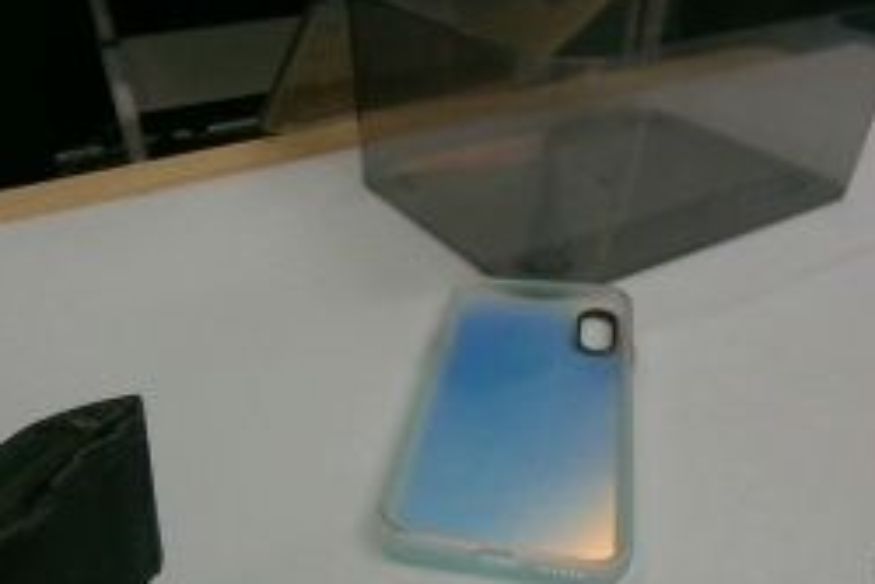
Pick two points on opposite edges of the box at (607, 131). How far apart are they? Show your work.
True size: about 25.4 cm
Edges: (362, 131), (866, 131)
Size in the image = 866 - 362 = 504 px
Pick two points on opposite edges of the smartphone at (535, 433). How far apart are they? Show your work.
True size: about 7.5 cm
Edges: (408, 427), (628, 438)
Size in the image = sqrt((628 - 408)^2 + (438 - 427)^2) = 220 px
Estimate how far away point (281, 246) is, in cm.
36.2
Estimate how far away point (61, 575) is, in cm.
7.0
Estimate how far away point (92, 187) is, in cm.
45.7
